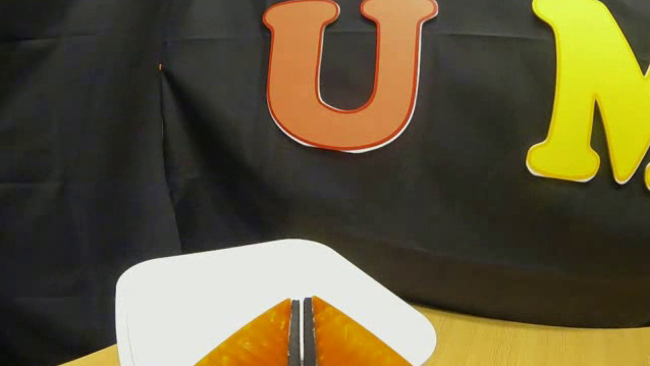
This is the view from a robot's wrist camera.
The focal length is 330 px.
Please tell me the depth of point (x=231, y=62) as seen from the camera. Answer: 55.5 centimeters.
With point (x=539, y=359) as zero, what's the depth of point (x=184, y=145)? Answer: 25.6 centimeters.
Length of the straight line joining point (x=487, y=67) and point (x=231, y=62)? Answer: 44.3 centimeters.
From where the camera stands, is point (x=152, y=171) or point (x=487, y=67) closer? Answer: Point (x=487, y=67).
Need the camera-distance difference: point (x=173, y=137) minus point (x=269, y=65). Answer: 12.3 centimeters.
How far are point (x=184, y=145) and point (x=173, y=137) from each other? Answer: 3.6 centimeters.
